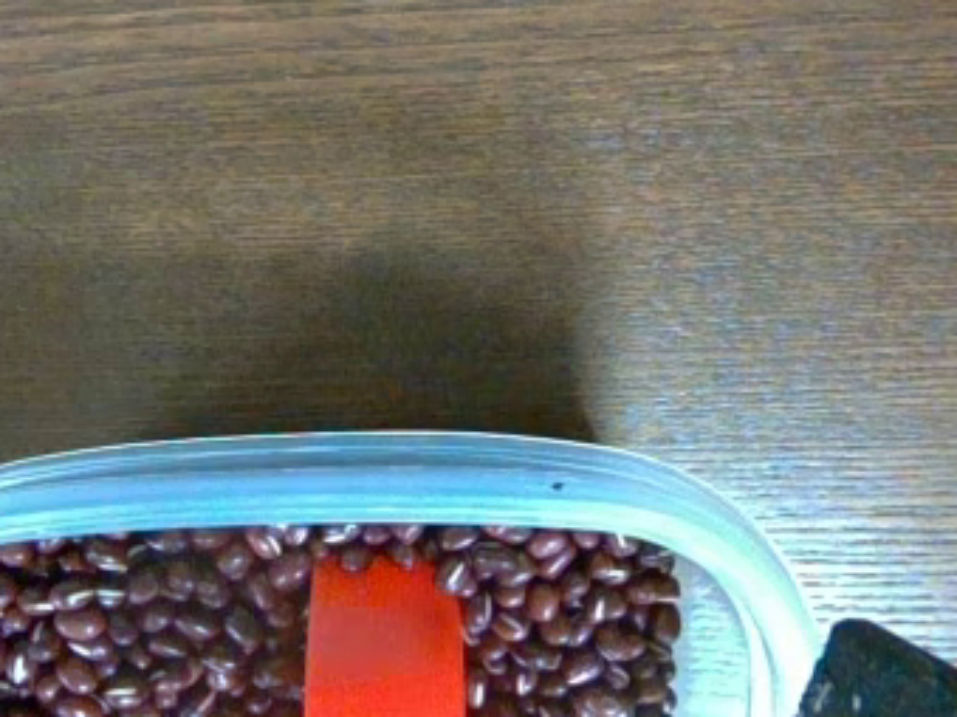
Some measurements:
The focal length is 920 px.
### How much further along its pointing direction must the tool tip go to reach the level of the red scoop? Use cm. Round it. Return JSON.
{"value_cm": 5}

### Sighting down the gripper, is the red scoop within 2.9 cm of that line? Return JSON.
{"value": false}

